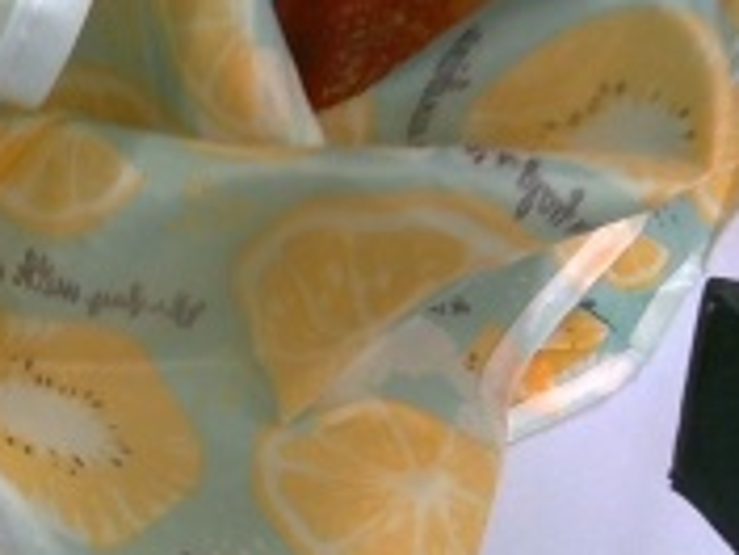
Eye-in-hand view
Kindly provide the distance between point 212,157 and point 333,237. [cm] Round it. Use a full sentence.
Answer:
Taking depth into account, point 212,157 and point 333,237 are 2 cm apart.
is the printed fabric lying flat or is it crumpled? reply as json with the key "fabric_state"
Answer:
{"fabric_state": "crumpled"}
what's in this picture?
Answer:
a blurry close-up of crumpled pale green material printed with yellow-orange fruit slices and dark lettering, with a reddish-brown patch behind it and a black object at the right edge.
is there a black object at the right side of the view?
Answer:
yes, at the right edge
